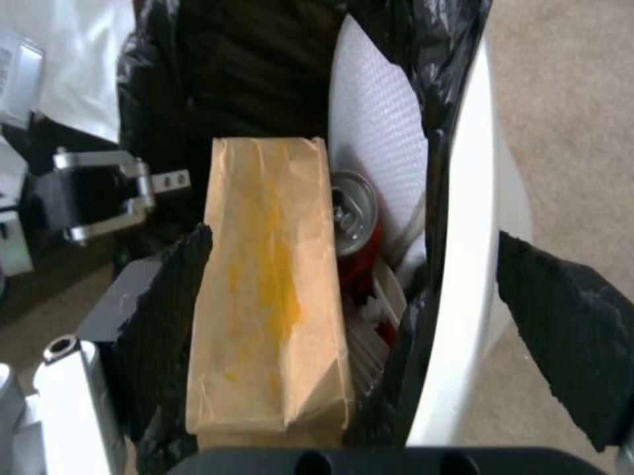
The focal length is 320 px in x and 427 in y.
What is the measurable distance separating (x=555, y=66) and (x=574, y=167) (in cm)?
24.1

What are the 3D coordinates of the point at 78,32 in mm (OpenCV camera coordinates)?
(-299, -190, 399)

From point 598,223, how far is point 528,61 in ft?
1.215

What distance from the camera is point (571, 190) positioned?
0.584 meters

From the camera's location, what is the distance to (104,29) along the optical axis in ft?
1.345

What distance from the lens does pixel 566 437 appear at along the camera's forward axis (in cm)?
42.2

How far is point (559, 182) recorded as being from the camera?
59.8cm

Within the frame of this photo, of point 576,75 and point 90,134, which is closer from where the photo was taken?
point 90,134

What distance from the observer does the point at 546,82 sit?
0.721 meters

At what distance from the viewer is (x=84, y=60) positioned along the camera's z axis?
407 mm

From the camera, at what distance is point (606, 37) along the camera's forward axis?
0.743m

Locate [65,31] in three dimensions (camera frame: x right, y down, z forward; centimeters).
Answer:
(-30.9, -18.7, 39.1)

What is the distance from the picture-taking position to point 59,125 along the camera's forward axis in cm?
42.0

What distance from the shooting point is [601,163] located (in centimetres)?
59.7

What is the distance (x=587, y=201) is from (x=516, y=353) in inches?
10.64

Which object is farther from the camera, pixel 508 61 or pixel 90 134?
pixel 508 61

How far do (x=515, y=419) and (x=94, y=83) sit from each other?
0.660 m

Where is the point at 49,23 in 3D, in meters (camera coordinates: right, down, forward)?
(-0.319, -0.189, 0.381)

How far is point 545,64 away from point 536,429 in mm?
631

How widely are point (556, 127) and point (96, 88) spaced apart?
815 millimetres
